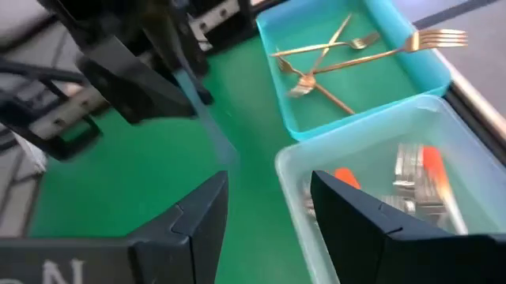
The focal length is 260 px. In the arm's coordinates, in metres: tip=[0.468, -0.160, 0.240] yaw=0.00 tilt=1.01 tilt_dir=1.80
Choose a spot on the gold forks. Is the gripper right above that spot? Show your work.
Gold forks: at (360, 42)
Spot straight below the gripper: (331, 267)
Offset right in the picture ≈ 0.104 m
Offset up in the picture ≈ 0.321 m
Picture right, in the arm's axes = (cos(yaw), sin(yaw)) = (cos(0.00), sin(0.00)) = (1.000, 0.000)
Picture up, in the arm's axes = (-sin(yaw), cos(yaw)) = (0.000, 1.000)
Move = offset right × picture right + offset up × picture up = 0.104 × (1.000, 0.000) + 0.321 × (0.000, 1.000) = (0.104, 0.321) m
New position = tip + move = (0.468, -0.160) + (0.104, 0.321) = (0.572, 0.161) m
Length of the move = √(0.104² + 0.321²) = 0.337 m
Lined up (within 0.02 m)? 0.337 ≥ 0.02, so no
